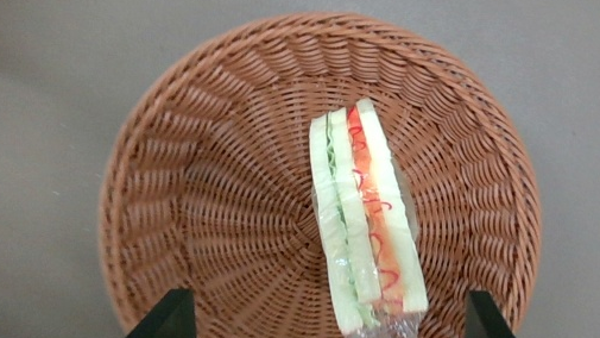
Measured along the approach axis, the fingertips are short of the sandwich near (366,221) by 0.093 m.
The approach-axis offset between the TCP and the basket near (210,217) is 0.179 m.
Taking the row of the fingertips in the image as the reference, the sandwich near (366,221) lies above it.
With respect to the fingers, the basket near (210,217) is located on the left.
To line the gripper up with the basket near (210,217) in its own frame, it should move 0.104 m left and 0.028 m down.
